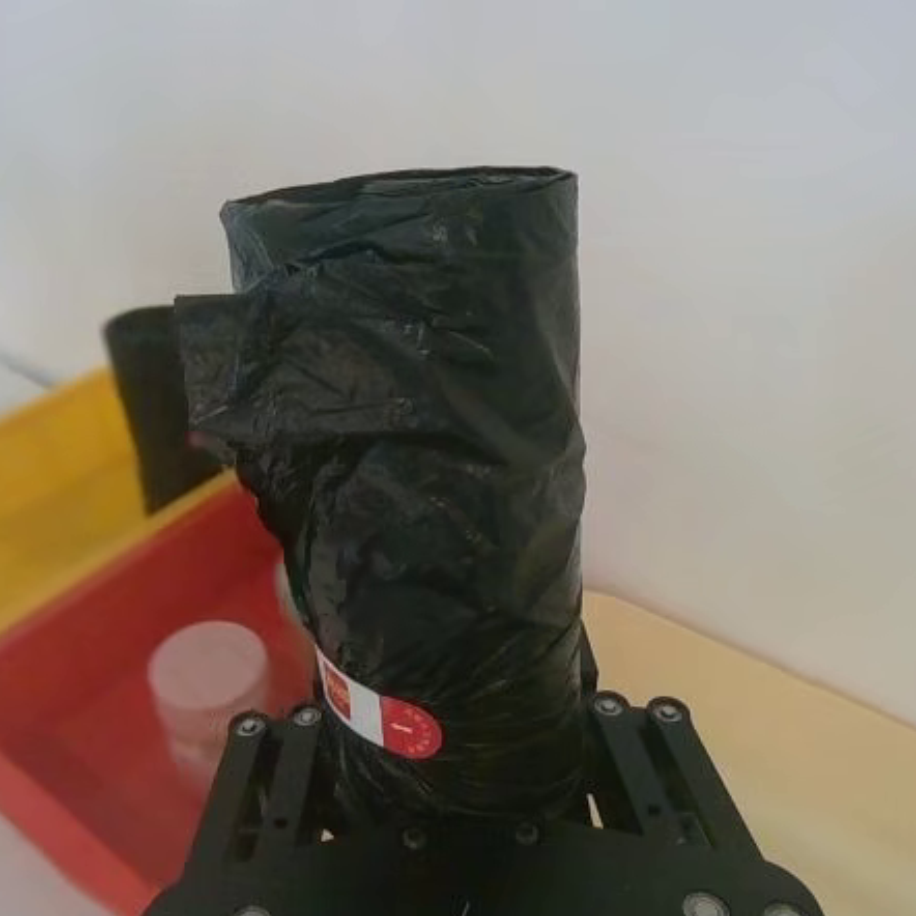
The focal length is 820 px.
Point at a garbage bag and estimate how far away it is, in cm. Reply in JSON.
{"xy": [382, 378], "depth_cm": 9.6}
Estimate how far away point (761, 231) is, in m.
0.290
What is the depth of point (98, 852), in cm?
29.6
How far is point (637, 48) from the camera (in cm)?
28.9
